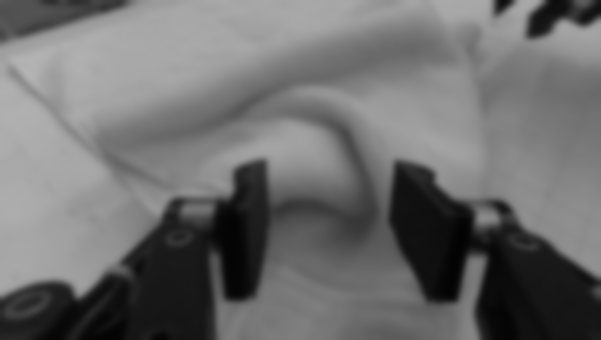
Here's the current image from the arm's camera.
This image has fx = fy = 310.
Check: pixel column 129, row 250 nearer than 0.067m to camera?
no
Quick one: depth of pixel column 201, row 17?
0.340m
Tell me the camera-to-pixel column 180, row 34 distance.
0.314m
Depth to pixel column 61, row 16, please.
1.642m
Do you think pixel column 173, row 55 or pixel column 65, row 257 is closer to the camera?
pixel column 65, row 257
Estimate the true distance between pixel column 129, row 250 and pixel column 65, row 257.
0.032m
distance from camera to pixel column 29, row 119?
0.226m
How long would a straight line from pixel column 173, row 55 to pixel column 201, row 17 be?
0.081m
